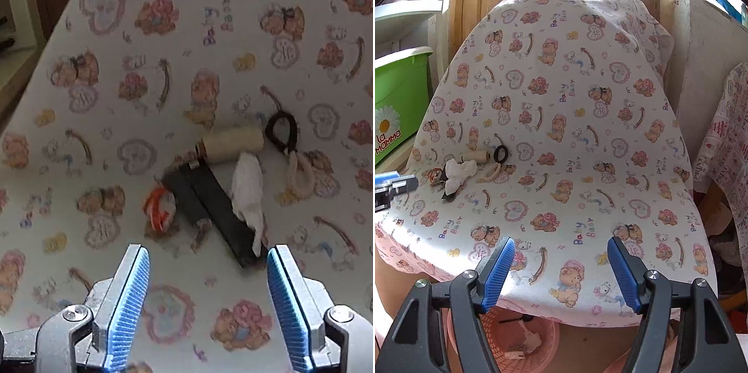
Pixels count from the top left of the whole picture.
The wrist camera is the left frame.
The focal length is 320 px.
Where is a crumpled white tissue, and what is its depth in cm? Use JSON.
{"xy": [249, 191], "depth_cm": 19.1}
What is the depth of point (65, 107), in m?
0.231
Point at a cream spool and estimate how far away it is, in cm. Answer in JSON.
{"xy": [232, 144], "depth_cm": 24.5}
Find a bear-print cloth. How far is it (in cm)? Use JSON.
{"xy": [313, 72], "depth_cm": 25.7}
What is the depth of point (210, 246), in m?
0.201
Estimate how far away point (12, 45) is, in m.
0.379
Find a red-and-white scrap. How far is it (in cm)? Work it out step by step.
Position in the image: (160, 210)
Endpoints: (150, 228), (168, 191)
Apparent span = √((168 - 150)² + (228 - 191)²) = 41 px
Actual span ≈ 2.7 cm
Depth = focal length · actual span / apparent span = 320 · 2.7 / 41 = 21.1 cm
